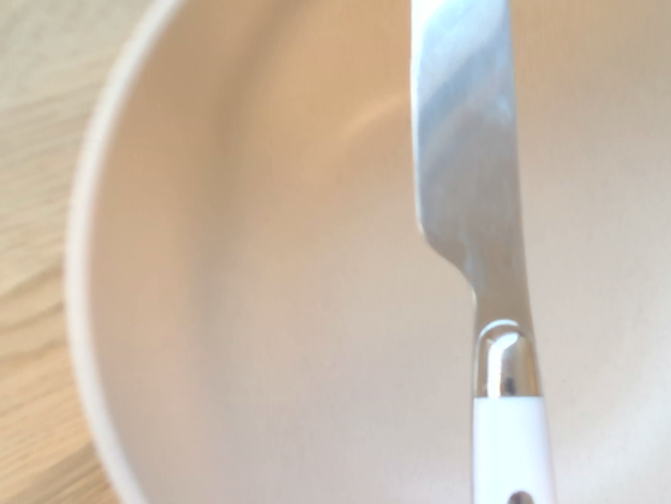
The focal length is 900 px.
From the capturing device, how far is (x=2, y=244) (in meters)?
0.28

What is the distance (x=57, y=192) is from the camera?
0.29 metres

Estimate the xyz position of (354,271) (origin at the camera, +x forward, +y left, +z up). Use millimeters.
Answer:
(272, -6, -6)

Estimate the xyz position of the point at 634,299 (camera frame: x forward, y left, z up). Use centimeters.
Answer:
(27.4, -9.1, -1.4)

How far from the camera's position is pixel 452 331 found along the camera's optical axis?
271 mm

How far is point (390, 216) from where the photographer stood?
0.905ft

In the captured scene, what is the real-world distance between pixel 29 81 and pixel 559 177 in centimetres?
17.1

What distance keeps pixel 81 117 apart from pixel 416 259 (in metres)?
0.12

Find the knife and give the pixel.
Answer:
(480, 202)

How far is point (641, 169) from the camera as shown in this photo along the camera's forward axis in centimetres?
27.5

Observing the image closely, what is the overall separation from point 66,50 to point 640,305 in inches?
7.80

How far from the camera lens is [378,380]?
266 millimetres

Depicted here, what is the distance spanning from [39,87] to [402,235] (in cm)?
12.6

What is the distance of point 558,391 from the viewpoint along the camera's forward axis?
27.0 centimetres

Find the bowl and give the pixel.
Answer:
(250, 338)

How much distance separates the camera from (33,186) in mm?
289
